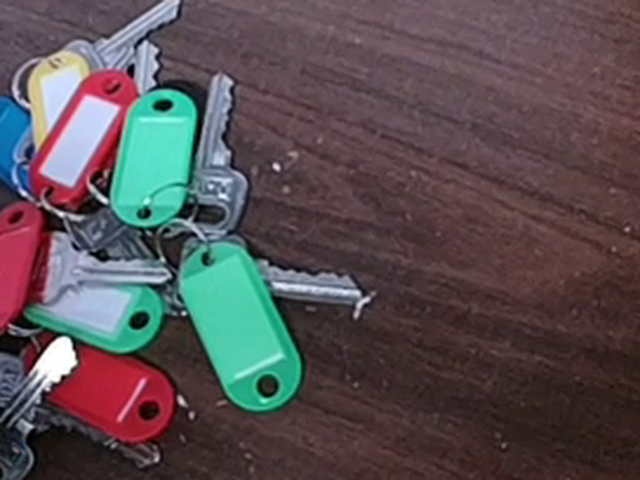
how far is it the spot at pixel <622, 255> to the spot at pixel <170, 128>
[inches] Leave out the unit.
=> 5
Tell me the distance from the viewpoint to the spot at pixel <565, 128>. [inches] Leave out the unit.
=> 9
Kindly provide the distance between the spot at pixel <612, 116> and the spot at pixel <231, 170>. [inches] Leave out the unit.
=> 4
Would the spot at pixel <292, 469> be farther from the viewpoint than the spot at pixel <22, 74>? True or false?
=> False
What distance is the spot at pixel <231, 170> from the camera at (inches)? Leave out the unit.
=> 9
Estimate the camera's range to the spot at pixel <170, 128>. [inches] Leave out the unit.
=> 9
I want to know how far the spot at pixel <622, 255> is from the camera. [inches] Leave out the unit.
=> 8
